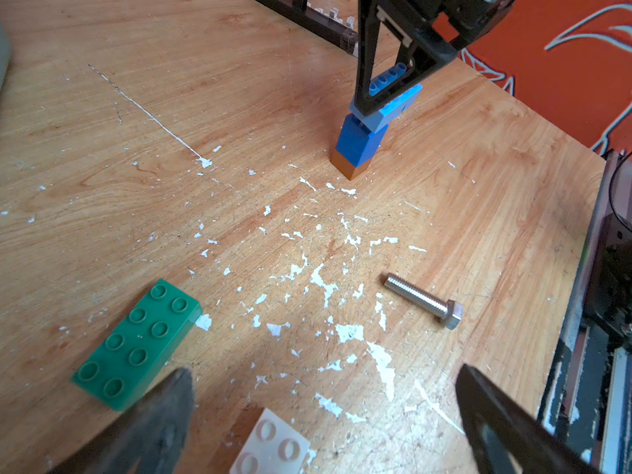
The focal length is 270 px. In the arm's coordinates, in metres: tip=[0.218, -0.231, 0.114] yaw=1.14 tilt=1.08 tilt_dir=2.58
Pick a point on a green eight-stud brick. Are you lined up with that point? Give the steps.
Green eight-stud brick: at (115, 376)
Where the gripper would land, going straight down: (287, 399)
Gap right in the image ~ -0.099 m
Gap up in the image ~ 0.009 m
Image right, in the arm's axes = (cos(yaw), sin(yaw)) = (cos(1.14), sin(1.14)) = (0.418, 0.909)
Image up, in the arm's axes = (-sin(yaw), cos(yaw)) = (-0.909, 0.418)
Move = gap right * image right + gap up * image up = -0.099 * (0.418, 0.909) + 0.009 * (-0.909, 0.418) = (-0.050, -0.086) m
Goal = tip + move = (0.218, -0.231) + (-0.050, -0.086) = (0.168, -0.317) m
Length of the move = sqrt((-0.050)**2 + (-0.086)**2) = 0.099 m
Lined up (within 0.02 m)? 0.099 >= 0.02, so no
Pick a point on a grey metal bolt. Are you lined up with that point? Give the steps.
Grey metal bolt: at (447, 310)
Where the gripper would land, going straight down: (287, 399)
Gap right in the image ~ 0.126 m
Gap up in the image ~ 0.060 m
Image right, in the arm's axes = (cos(yaw), sin(yaw)) = (cos(1.14), sin(1.14)) = (0.418, 0.909)
Image up, in the arm's axes = (-sin(yaw), cos(yaw)) = (-0.909, 0.418)
Move = gap right * image right + gap up * image up = 0.126 * (0.418, 0.909) + 0.060 * (-0.909, 0.418) = (-0.002, 0.140) m
Goal = tip + move = (0.218, -0.231) + (-0.002, 0.140) = (0.216, -0.091) m
Length of the move = sqrt((-0.002)**2 + 0.140**2) = 0.140 m
Lined up (within 0.02 m)? 0.140 >= 0.02, so no
